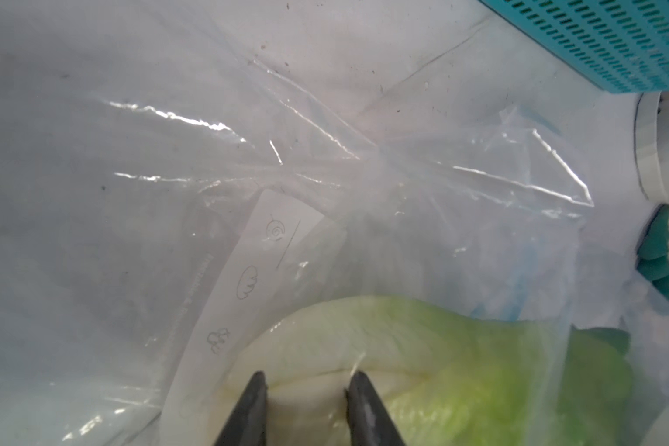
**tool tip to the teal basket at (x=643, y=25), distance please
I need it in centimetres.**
32.4

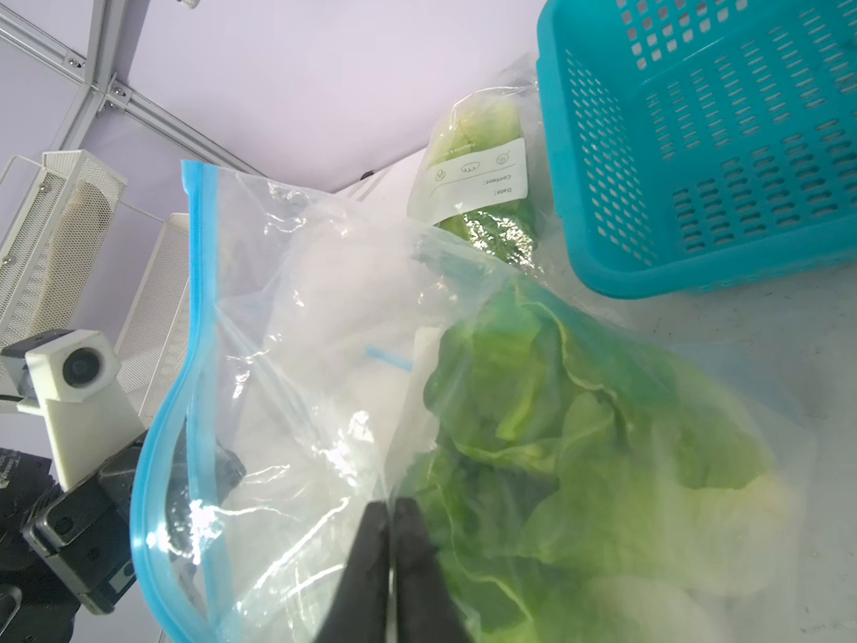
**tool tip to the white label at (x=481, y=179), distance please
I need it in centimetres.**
25.9

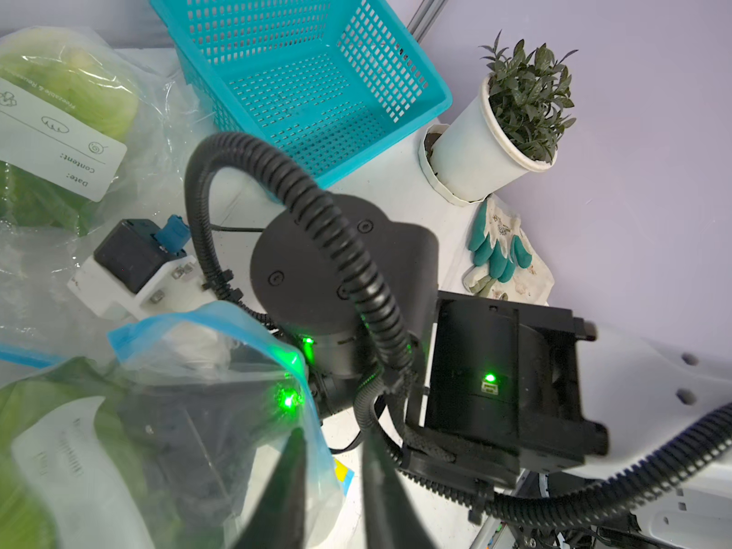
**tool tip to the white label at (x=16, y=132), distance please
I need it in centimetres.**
29.9

